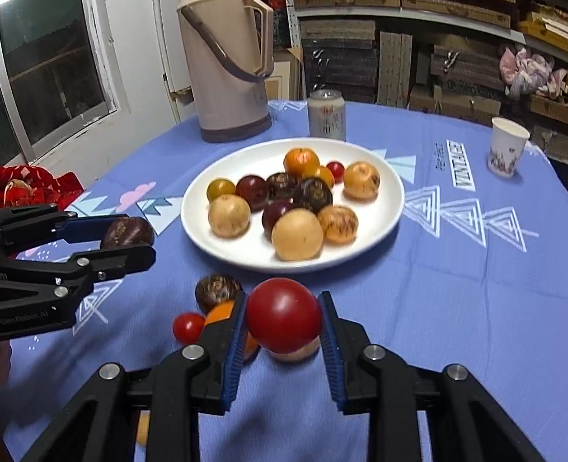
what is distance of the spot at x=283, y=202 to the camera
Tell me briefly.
The spot at x=283, y=202 is at a depth of 27.0 centimeters.
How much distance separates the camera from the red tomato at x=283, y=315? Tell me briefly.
The depth of the red tomato at x=283, y=315 is 9.9 centimeters.
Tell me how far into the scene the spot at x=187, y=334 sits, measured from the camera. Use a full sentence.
In this image, the depth of the spot at x=187, y=334 is roughly 19.5 centimeters.
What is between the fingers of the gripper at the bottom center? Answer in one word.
Tomato
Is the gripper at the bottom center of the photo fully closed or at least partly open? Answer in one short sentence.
The gripper is partly open.
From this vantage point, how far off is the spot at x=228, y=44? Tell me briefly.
The spot at x=228, y=44 sits 40.8 centimeters from the camera.
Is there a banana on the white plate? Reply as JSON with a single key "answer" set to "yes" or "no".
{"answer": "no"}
